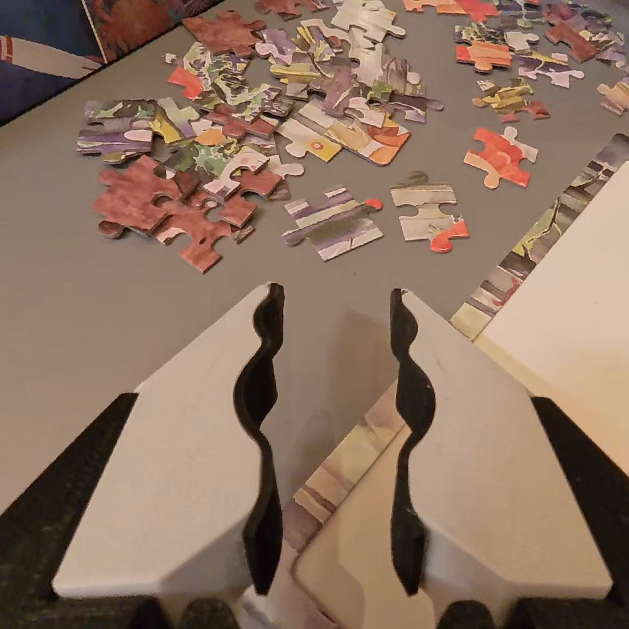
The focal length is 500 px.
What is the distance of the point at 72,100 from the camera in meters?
0.25

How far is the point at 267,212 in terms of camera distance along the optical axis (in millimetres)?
225

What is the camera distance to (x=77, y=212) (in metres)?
0.21

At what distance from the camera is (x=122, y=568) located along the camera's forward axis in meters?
0.07

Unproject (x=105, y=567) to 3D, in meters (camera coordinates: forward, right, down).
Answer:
(0.065, -0.027, 0.033)

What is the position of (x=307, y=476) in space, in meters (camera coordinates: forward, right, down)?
(0.166, -0.002, 0.055)

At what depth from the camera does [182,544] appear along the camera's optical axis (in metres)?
0.07

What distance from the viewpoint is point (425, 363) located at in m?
0.10

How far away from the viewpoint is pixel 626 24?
1.128 feet

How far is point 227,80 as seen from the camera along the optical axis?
0.861 ft

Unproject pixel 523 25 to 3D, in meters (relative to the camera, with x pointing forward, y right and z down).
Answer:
(0.328, 0.135, -0.183)

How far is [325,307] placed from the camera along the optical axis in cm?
20.2
